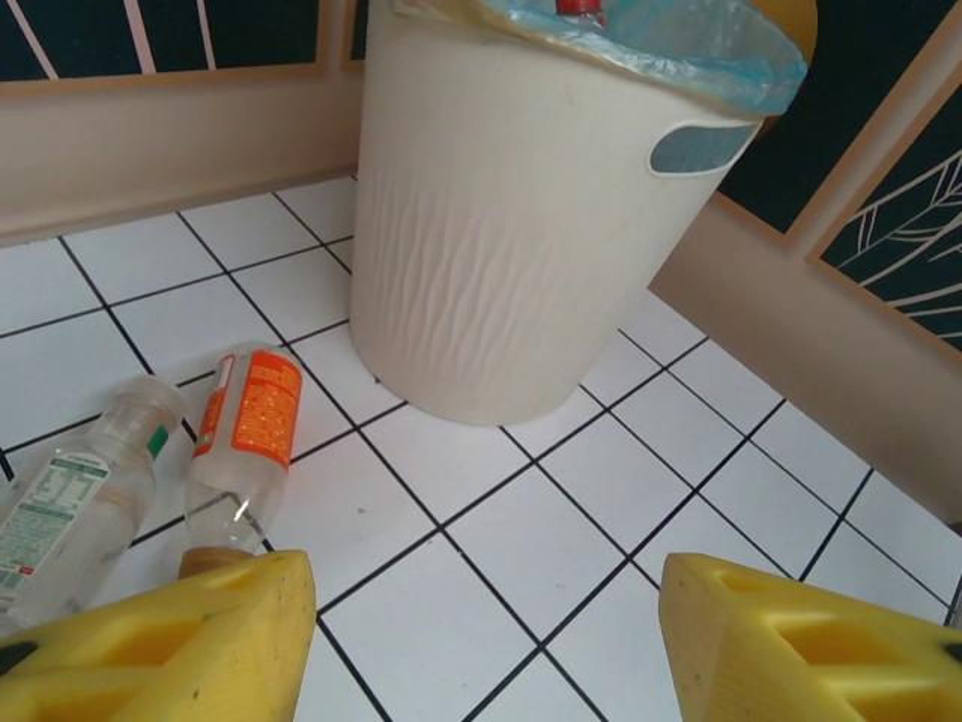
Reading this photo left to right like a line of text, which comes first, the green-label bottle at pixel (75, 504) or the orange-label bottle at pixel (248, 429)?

The green-label bottle

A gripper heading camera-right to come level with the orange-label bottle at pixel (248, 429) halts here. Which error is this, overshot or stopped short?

Overshot

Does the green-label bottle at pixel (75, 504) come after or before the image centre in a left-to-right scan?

Before

